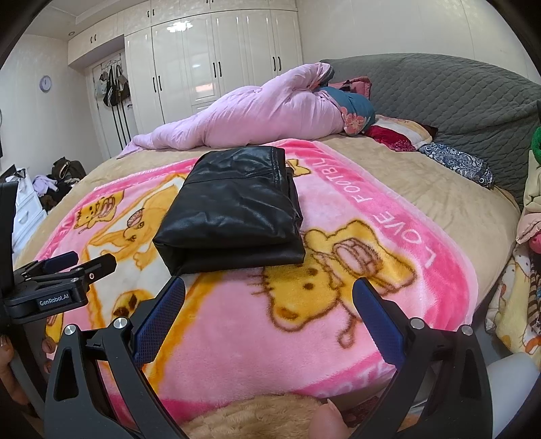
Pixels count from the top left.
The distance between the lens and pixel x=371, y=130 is 94 centimetres.
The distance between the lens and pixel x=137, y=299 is 25 centimetres.
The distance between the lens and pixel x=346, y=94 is 92 centimetres.
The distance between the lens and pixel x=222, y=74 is 214 centimetres.
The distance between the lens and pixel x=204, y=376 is 16 centimetres.
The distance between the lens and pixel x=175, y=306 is 10 centimetres.
